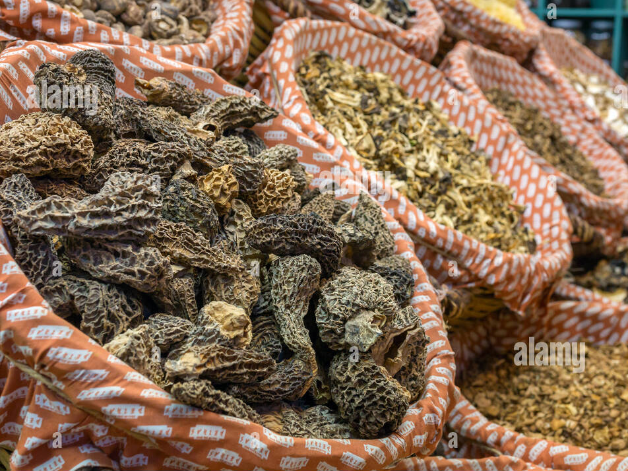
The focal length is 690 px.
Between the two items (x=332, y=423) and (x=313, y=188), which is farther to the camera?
(x=313, y=188)

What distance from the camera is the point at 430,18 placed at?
7.39 ft

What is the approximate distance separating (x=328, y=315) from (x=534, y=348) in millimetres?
916

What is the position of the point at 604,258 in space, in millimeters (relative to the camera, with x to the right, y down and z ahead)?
(944, 77, 2205)

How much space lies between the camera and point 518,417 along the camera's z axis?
1.49 m

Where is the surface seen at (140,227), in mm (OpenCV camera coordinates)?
(-221, -10, 898)

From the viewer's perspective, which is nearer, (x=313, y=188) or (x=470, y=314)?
(x=313, y=188)

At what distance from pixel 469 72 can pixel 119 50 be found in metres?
1.25

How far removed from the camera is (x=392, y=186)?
61.3 inches

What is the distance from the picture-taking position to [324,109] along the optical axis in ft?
5.49

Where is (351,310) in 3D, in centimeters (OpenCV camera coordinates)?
(5, 10, 96)

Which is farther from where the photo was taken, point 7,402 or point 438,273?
point 438,273

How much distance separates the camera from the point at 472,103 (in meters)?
2.01

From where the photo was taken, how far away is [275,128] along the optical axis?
141cm

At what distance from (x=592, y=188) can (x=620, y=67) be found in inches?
112

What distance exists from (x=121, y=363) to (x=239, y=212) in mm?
399

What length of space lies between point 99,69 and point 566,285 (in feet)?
4.57

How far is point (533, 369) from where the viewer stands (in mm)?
1636

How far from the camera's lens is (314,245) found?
103 centimetres

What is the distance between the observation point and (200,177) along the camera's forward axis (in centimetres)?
110

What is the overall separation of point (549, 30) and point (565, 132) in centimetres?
68

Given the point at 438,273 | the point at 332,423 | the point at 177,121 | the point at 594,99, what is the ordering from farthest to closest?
the point at 594,99 → the point at 438,273 → the point at 177,121 → the point at 332,423

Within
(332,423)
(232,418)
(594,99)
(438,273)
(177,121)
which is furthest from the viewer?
(594,99)
